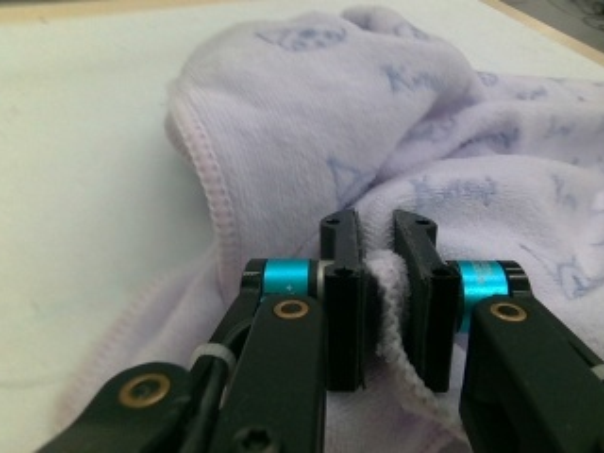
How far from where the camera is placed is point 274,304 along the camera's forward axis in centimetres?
7.3

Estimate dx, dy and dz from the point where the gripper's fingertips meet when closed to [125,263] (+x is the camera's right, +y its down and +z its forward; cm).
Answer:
(-8.2, 0.6, 4.1)

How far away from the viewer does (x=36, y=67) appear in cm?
22.9

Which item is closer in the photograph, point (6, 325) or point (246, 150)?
point (246, 150)

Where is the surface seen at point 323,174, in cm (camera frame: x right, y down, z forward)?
(0.6, -1.5, 11.5)

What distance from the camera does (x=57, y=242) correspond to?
0.511 feet

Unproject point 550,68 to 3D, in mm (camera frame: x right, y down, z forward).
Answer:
(209, -133, 327)

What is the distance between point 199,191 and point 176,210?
14 mm

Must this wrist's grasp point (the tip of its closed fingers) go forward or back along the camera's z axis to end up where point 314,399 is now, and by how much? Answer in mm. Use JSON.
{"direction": "back", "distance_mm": 60}

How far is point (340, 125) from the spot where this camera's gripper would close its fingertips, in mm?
40

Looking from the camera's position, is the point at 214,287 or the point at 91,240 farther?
the point at 91,240

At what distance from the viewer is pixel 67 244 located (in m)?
0.156

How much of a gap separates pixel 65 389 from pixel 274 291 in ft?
0.263

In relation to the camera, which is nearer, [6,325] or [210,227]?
[6,325]

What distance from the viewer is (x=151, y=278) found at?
0.493 ft

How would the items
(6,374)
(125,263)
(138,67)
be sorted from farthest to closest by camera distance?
(138,67)
(125,263)
(6,374)

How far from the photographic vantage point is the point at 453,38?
0.339 meters

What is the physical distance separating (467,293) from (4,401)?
0.126 m

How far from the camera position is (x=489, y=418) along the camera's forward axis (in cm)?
6.7

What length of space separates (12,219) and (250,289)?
124 mm

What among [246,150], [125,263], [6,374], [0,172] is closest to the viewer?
[246,150]

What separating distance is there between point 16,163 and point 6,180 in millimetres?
11

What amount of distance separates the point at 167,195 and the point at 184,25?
16.4 cm

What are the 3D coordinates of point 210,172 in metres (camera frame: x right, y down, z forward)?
(-0.021, -0.013, 0.098)

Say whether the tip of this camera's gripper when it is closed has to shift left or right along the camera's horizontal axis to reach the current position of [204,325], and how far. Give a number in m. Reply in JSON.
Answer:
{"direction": "left", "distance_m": 0.044}

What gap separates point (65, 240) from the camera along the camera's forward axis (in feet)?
0.515

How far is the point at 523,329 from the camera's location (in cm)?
6.3
